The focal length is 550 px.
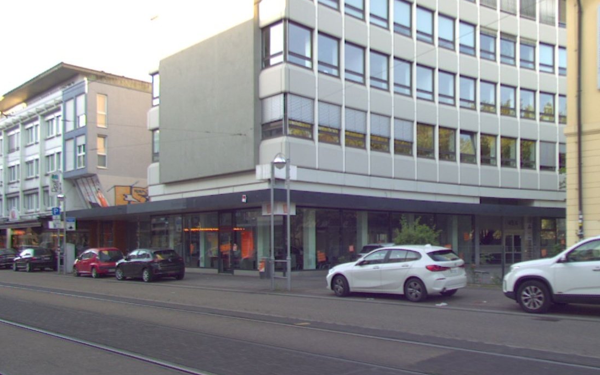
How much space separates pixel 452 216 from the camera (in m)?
31.7

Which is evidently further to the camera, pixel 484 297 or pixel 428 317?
pixel 484 297

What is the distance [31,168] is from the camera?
49836 millimetres

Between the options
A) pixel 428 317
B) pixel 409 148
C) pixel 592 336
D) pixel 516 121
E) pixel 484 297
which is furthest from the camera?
pixel 516 121

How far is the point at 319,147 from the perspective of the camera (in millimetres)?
25853

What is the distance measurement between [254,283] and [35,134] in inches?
1331

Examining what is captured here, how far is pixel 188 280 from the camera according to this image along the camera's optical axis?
24.8 metres

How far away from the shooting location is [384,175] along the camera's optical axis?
2850 cm

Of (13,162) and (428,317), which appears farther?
(13,162)

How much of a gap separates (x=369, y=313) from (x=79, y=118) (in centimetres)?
3476

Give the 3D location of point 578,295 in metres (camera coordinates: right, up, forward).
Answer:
(5.76, -2.16, 10.69)

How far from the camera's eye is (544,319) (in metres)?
10.5

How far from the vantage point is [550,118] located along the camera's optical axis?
35.5 metres

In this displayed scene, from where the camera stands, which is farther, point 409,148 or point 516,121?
point 516,121

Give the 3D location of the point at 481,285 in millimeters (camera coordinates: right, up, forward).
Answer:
(5839, -3054, 16907)

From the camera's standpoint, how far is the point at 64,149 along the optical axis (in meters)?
42.4

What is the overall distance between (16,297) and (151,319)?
7.58 meters

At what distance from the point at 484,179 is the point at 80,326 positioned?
2755 centimetres

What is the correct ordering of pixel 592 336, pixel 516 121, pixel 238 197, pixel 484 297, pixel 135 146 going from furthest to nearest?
pixel 135 146 > pixel 516 121 > pixel 238 197 > pixel 484 297 > pixel 592 336

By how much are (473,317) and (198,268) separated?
20398 mm

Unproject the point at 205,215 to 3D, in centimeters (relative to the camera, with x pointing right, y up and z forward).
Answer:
(-490, -145, 2963)

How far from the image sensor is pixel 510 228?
112ft

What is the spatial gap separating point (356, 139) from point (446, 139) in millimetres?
9666
